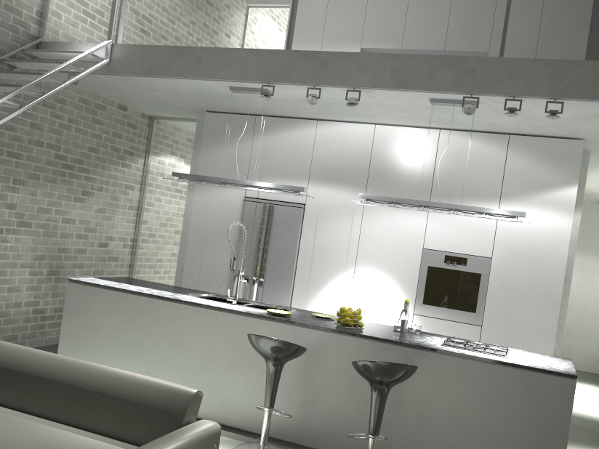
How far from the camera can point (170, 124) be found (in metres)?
8.67

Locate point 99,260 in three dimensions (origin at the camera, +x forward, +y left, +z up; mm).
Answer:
(8138, 2519, -455)

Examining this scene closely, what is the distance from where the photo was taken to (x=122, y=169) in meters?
8.34

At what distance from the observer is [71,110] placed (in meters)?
7.35

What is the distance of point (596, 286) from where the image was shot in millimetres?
11337

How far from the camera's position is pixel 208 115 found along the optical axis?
7.75 meters

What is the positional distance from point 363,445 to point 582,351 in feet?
25.8

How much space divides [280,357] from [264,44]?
742 cm

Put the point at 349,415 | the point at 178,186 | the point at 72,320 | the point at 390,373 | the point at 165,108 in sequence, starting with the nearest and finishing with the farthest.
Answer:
the point at 390,373 → the point at 349,415 → the point at 72,320 → the point at 165,108 → the point at 178,186

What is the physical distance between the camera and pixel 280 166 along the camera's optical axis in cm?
738

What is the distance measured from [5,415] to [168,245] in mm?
4954

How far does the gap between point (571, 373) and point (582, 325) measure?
24.9 ft

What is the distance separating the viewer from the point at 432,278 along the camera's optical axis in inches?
264

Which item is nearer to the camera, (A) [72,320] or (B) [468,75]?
(B) [468,75]

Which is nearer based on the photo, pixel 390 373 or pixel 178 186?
pixel 390 373

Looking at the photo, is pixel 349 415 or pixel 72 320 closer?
pixel 349 415

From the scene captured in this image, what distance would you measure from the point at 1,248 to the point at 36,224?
0.53m

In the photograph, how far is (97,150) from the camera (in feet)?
25.7

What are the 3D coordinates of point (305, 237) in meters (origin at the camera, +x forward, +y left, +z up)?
(7.22, -0.07, -0.15)

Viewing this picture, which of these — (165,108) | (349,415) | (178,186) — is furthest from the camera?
(178,186)

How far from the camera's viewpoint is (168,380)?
555 cm

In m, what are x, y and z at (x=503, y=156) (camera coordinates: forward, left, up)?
(6.54, -2.06, 0.69)

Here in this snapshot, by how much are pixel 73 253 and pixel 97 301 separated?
6.65 ft
